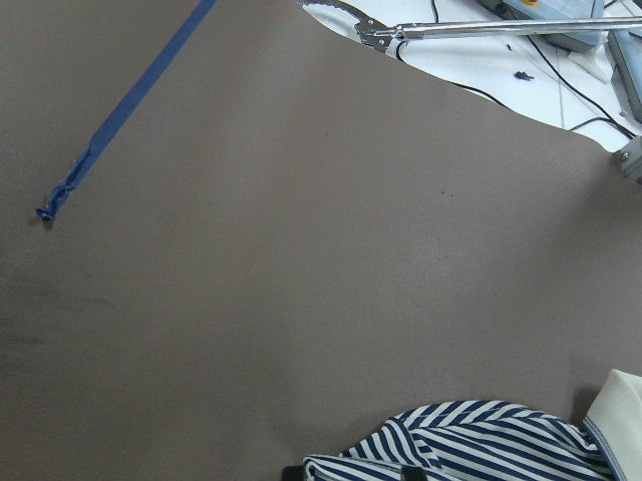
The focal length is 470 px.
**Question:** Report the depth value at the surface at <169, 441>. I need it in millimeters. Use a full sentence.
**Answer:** Along the camera's viewing axis, the surface at <169, 441> is 203 mm out.

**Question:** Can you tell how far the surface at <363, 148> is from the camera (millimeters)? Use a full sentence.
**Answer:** The distance from the camera to the surface at <363, 148> is 329 mm.

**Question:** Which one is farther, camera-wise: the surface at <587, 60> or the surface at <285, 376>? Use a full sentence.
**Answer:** Between the surface at <587, 60> and the surface at <285, 376>, the one lying at greater depth is the surface at <587, 60>.

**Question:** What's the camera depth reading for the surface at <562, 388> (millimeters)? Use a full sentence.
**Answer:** The estimated depth of the surface at <562, 388> from the camera is 275 mm.

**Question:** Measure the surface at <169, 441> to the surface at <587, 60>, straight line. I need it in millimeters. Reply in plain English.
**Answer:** Straight-line distance, the surface at <169, 441> to the surface at <587, 60>: 786 mm.

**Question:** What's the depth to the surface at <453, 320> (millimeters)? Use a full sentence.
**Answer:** The depth of the surface at <453, 320> is 277 mm.

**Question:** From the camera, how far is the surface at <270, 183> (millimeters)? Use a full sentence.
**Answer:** The camera is separated from the surface at <270, 183> by 290 mm.

